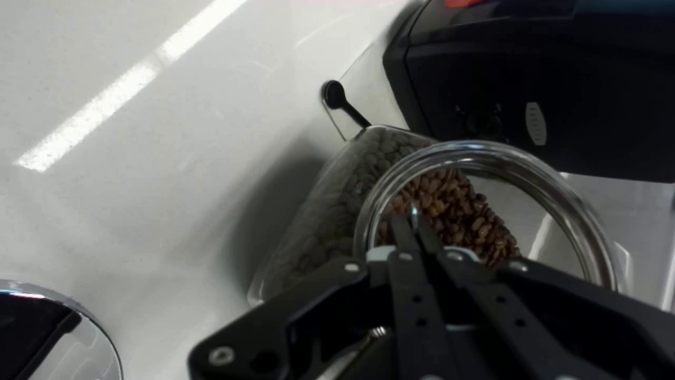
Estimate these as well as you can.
Camera-to-spot at pixel [639, 104] range? Measure in millimetres. No need to be exact.
Answer:
243
How far is the spot at pixel [564, 195] away from the spot at pixel [639, 104]? Measure in millimetres. No need to be exact.
Answer:
108
How far into the scene is the spot at pixel [338, 266], counting from the camera? Measure in millimetres. No need to be exact.
Answer:
120
Could you estimate how far the spot at pixel [564, 195] is from the camera? Measure in millimetres. No need to be exact.
Answer:
192
